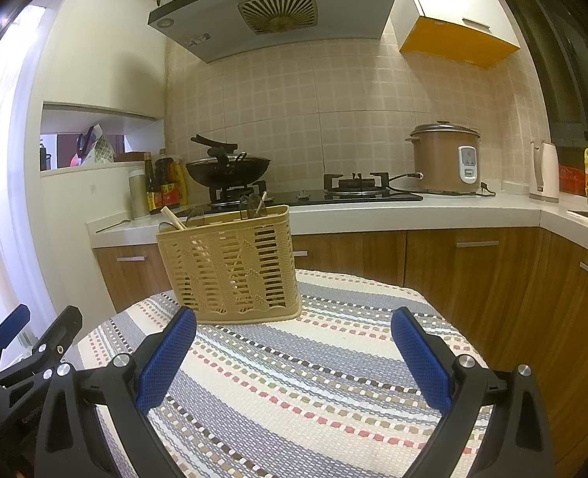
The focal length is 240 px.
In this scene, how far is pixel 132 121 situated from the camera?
0.917 m

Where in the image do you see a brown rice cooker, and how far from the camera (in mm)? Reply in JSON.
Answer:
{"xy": [445, 159], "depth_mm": 654}

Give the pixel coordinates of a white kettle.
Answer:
[545, 171]

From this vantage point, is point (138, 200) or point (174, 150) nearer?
point (138, 200)

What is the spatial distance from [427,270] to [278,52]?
1.132 m

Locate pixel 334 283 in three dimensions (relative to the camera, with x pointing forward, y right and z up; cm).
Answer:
(40.4, 6.9, -7.6)

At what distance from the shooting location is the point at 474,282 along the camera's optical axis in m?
0.510

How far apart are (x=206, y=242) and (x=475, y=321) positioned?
748 millimetres

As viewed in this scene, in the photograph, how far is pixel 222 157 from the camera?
638mm

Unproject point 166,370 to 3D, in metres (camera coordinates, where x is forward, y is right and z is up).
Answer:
(0.072, -0.048, -0.049)

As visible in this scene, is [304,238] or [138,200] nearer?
[304,238]

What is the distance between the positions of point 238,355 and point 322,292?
0.177 meters

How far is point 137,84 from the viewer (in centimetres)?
80.4

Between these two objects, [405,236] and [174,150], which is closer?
[405,236]

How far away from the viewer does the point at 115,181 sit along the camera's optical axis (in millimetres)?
774

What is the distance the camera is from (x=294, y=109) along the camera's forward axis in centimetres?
99.3

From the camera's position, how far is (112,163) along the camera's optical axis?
0.747m

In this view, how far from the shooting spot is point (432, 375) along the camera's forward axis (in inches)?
2.49

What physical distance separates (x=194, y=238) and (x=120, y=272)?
61.0cm
